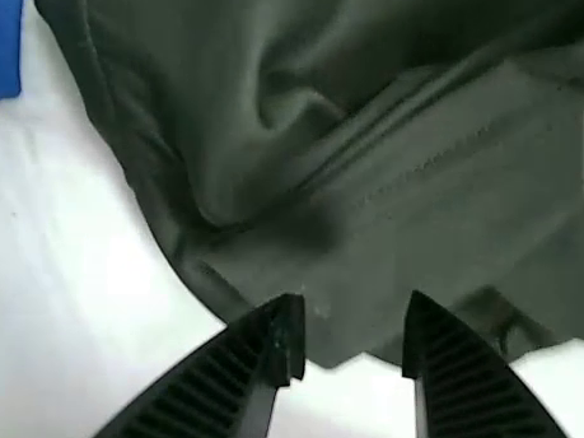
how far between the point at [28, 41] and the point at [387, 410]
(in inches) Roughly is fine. roughly 6 inches
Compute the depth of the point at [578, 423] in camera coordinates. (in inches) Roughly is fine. roughly 8 inches
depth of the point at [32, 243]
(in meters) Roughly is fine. roughly 0.18 meters
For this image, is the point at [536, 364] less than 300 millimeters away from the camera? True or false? true
